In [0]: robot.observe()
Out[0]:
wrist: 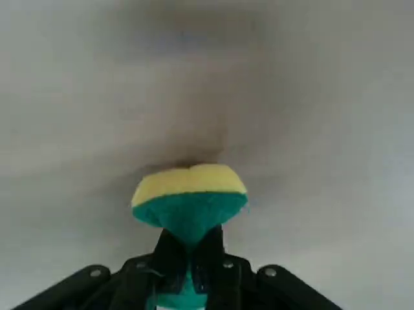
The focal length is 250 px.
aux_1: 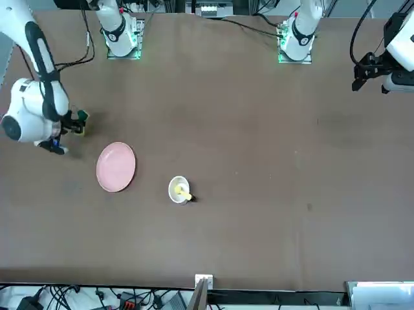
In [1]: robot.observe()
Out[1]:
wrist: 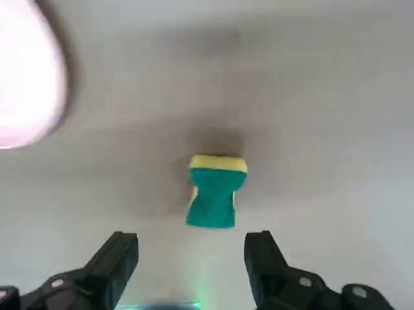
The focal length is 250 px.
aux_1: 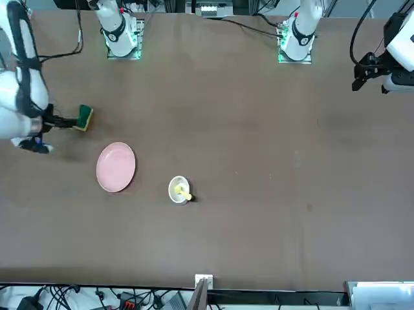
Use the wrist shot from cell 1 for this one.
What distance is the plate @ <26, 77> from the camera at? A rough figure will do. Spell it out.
twenty-five centimetres

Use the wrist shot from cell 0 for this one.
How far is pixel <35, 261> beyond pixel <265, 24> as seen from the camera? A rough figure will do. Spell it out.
nine centimetres

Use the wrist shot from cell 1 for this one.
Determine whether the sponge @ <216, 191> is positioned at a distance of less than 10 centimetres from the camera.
no

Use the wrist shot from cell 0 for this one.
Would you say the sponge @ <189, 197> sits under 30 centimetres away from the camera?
yes

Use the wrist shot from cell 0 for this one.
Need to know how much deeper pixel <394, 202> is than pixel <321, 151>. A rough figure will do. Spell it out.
three centimetres

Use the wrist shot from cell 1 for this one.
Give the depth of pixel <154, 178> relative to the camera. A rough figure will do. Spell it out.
thirty-three centimetres

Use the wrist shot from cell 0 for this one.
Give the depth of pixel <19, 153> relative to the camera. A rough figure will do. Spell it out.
fifteen centimetres

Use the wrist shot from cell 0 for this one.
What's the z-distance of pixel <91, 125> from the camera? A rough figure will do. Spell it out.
fourteen centimetres

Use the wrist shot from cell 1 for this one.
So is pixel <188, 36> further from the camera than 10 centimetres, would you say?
yes

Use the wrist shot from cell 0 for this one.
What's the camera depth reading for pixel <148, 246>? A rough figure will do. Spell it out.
twenty-one centimetres

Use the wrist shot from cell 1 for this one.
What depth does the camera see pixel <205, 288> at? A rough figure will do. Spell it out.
forty-eight centimetres

